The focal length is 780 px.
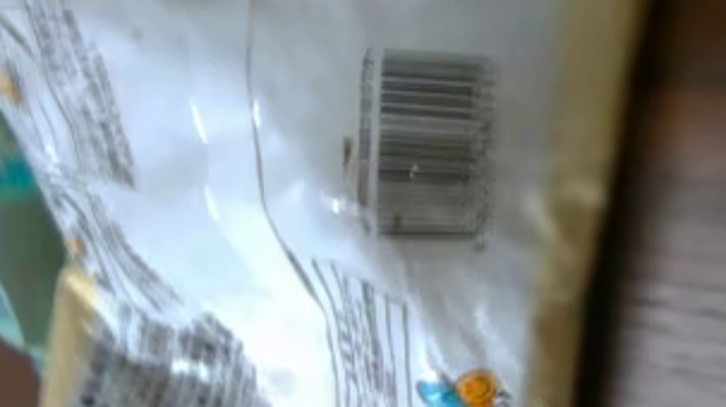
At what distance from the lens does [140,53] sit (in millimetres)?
138

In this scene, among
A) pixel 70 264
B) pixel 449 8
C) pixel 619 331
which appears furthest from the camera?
pixel 70 264

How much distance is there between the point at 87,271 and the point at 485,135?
0.314 feet

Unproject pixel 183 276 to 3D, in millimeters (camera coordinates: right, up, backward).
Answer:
(-35, -15, -160)

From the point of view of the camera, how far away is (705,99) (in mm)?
115

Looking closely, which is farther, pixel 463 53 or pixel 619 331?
pixel 619 331

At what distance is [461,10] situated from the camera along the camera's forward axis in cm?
11.5

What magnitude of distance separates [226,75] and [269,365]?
0.197 ft

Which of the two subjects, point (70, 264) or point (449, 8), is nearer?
point (449, 8)

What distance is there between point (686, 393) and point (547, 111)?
0.06 meters

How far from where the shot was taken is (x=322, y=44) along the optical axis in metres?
0.12

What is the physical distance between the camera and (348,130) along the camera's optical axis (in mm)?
126

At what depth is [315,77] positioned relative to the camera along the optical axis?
12.6 centimetres

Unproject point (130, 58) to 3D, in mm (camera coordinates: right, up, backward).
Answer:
(-38, 24, -140)

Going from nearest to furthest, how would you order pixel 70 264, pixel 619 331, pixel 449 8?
pixel 449 8 < pixel 619 331 < pixel 70 264

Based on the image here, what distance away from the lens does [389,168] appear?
0.412 ft

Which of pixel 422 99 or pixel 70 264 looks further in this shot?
pixel 70 264

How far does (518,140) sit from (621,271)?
34 millimetres

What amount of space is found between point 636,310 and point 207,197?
0.262ft

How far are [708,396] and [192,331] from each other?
10.4cm

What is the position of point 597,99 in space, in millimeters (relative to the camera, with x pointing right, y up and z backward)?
(36, 16, -116)

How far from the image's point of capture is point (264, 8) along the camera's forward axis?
0.415ft

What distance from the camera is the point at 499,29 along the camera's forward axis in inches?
4.50
